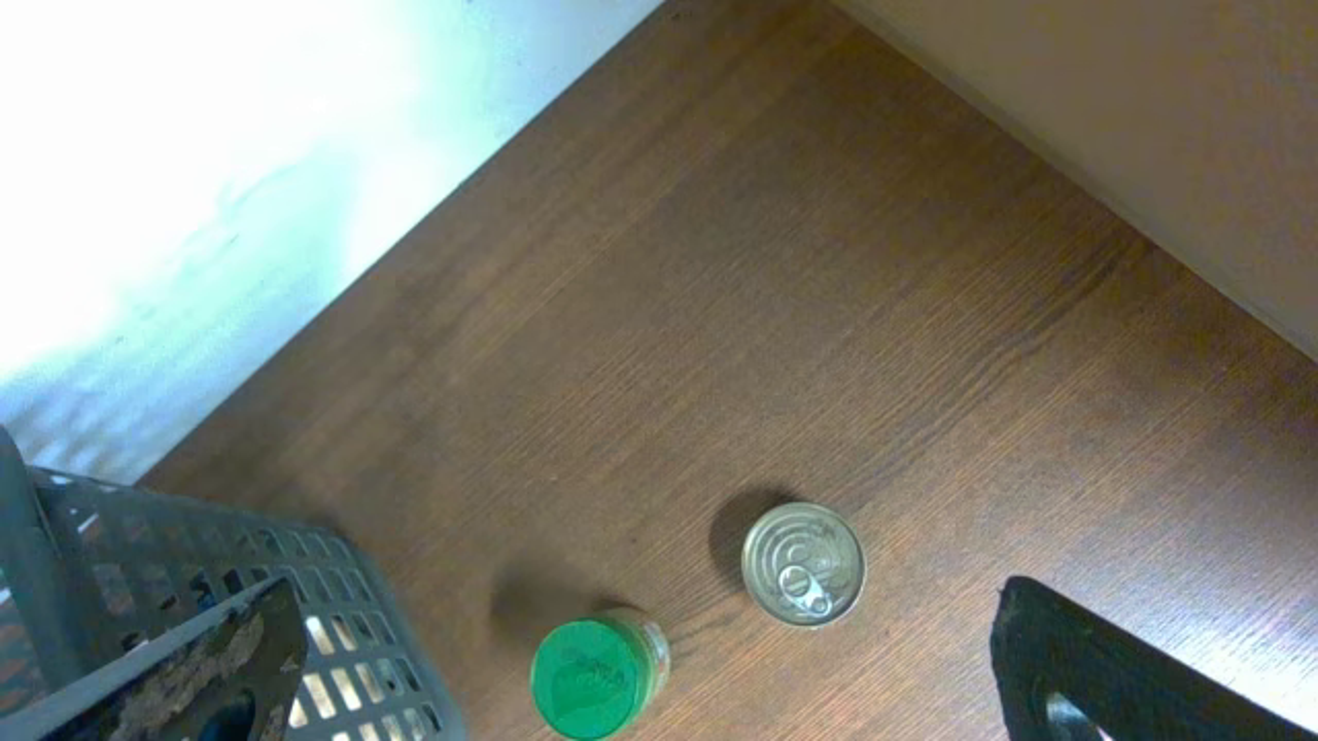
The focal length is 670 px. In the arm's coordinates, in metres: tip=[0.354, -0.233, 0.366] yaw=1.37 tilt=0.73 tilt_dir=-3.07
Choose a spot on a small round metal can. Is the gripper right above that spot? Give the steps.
Small round metal can: pixel (804, 556)
Going straight down, the gripper lands at: (781, 565)
Gap right in the picture ~ 0.014 m
Gap up in the picture ~ 0.006 m
Picture right, in the arm's axes = (cos(yaw), sin(yaw)) = (cos(1.37), sin(1.37)) = (0.199, 0.980)
Picture up, in the arm's axes = (-sin(yaw), cos(yaw)) = (-0.980, 0.199)
Move = gap right * picture right + gap up * picture up = 0.014 * (0.199, 0.980) + 0.006 * (-0.980, 0.199) = (-0.003, 0.015) m
Goal = tip + move = (0.354, -0.233) + (-0.003, 0.015) = (0.351, -0.218) m
Length of the move = sqrt((-0.003)**2 + 0.015**2) = 0.015 m
Lined up (within 0.02 m)? 0.015 < 0.02, so yes
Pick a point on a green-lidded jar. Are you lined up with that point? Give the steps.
Green-lidded jar: pixel (602, 665)
Going straight down, the gripper lands at: (781, 565)
Gap right in the picture ~ -0.099 m
Gap up in the picture ~ -0.055 m
Picture right, in the arm's axes = (cos(yaw), sin(yaw)) = (cos(1.37), sin(1.37)) = (0.199, 0.980)
Picture up, in the arm's axes = (-sin(yaw), cos(yaw)) = (-0.980, 0.199)
Move = gap right * picture right + gap up * picture up = -0.099 * (0.199, 0.980) + (-0.055) * (-0.980, 0.199) = (0.034, -0.108) m
Goal = tip + move = (0.354, -0.233) + (0.034, -0.108) = (0.388, -0.341) m
Length of the move = sqrt(0.034**2 + (-0.108)**2) = 0.113 m
Lined up (within 0.02 m)? 0.113 >= 0.02, so no
